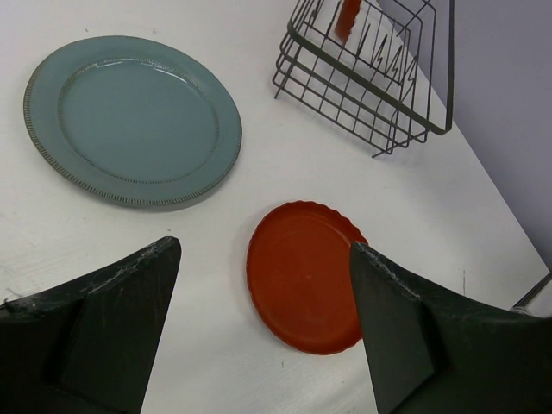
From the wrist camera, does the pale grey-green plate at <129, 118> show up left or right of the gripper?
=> Left.
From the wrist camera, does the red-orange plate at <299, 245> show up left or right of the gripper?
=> Right.
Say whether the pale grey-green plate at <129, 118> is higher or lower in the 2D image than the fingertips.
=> Higher.
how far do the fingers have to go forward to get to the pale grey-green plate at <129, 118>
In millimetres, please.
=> 228 millimetres.
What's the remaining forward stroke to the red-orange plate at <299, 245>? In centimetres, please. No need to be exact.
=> 14 centimetres.
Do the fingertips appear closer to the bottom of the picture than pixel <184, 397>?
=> No.
